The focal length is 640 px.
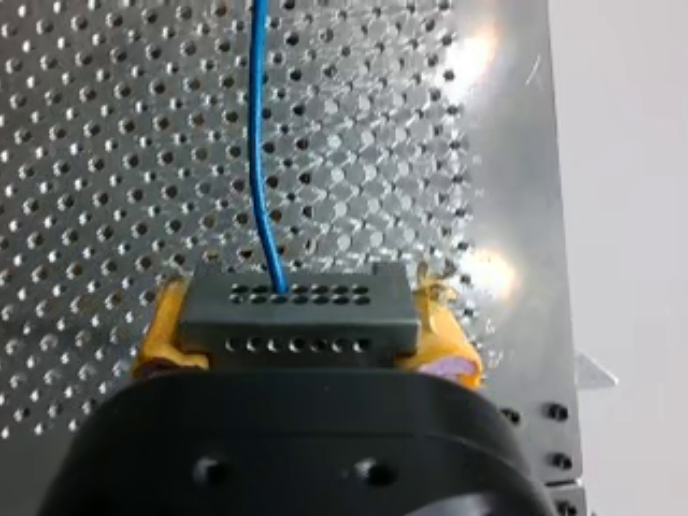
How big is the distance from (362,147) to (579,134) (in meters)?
0.135

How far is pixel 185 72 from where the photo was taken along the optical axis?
37.1cm

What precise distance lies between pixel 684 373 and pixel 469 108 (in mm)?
220

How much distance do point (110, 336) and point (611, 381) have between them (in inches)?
12.31

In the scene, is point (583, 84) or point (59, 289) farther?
point (583, 84)

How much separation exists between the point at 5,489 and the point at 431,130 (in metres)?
0.332

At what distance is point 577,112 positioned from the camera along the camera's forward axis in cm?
40.7

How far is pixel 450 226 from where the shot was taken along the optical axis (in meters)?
0.392

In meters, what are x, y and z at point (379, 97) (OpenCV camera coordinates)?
(0.021, -0.094, 0.383)

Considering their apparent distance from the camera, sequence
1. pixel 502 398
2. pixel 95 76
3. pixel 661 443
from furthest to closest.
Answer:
pixel 661 443
pixel 502 398
pixel 95 76

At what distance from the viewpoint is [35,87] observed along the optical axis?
0.362m

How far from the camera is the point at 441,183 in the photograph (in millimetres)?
390

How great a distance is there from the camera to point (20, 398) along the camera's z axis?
0.368m

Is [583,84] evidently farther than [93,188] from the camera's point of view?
Yes

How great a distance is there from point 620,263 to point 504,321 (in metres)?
0.084

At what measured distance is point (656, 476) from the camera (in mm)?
437

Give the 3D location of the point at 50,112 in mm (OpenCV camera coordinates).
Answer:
(-170, -84, 363)

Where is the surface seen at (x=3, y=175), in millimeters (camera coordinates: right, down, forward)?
(-197, -48, 362)

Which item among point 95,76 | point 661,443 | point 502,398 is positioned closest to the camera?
point 95,76

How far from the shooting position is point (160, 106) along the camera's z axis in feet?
1.214

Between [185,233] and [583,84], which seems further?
[583,84]

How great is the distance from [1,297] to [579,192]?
35.3cm

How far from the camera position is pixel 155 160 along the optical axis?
1.217ft
